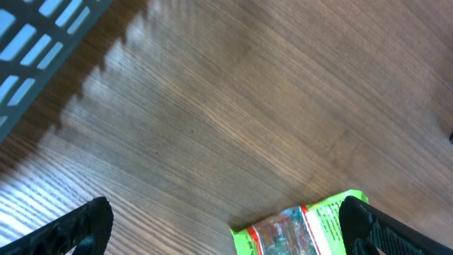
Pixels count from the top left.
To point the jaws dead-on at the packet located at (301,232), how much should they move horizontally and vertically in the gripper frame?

right by 8.7 cm; down by 15.6 cm

